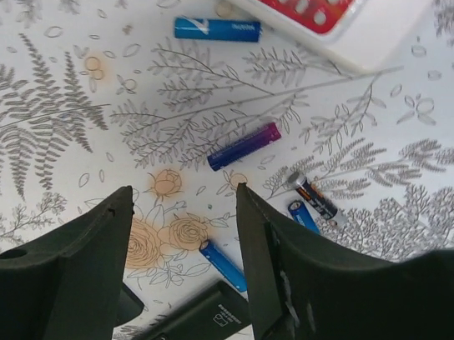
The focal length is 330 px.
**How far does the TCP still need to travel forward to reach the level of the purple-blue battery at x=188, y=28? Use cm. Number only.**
7.0

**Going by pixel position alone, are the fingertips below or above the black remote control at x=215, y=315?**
Above

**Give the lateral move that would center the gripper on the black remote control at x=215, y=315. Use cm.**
right by 2.1

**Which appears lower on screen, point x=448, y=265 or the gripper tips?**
Point x=448, y=265

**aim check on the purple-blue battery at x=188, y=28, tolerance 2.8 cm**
No

